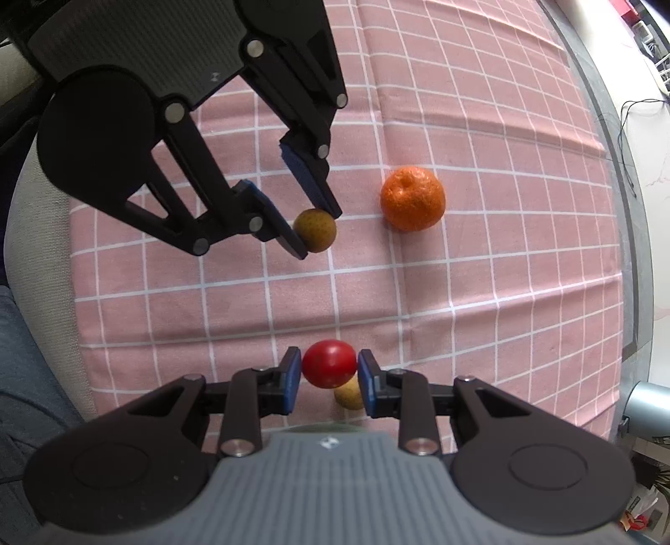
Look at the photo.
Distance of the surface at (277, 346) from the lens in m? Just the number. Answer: 0.223
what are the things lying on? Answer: they're on a pink cloth with a white grid pattern.
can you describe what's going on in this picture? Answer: two black robot grippers are working over a cloth with a few small round items on it. the near gripper has a shiny red one between its fingers, and the other gripper is at a small brownish-yellow one. an orange citrus fruit sits off on its own, and part of a person's clothing seems to show at the left edge.
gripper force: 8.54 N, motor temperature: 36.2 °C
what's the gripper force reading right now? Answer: the gripper force is 8.54 N.
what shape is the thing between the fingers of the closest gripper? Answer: it's round, a bit like a slightly squashed ball.
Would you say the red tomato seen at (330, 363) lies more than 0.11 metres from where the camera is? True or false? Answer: True.
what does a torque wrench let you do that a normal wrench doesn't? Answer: it lets you tighten a bolt to a specific torque.
